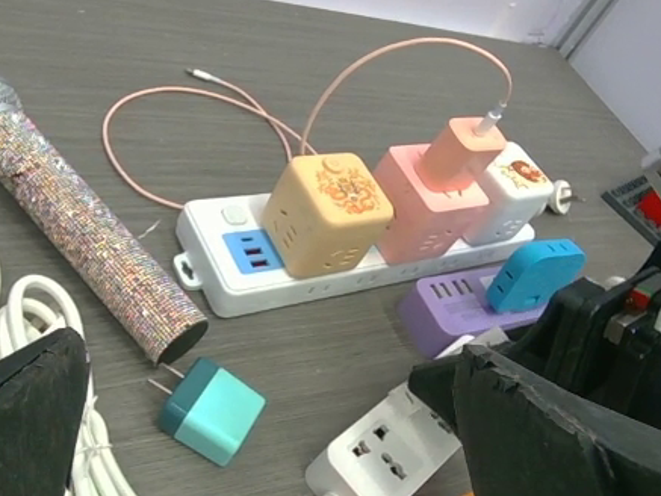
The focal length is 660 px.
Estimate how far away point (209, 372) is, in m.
0.357
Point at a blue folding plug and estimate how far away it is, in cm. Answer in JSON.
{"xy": [540, 268], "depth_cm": 44.1}
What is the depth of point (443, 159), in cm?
41.4
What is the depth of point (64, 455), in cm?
13.3
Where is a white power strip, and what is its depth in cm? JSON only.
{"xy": [229, 266], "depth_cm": 40.5}
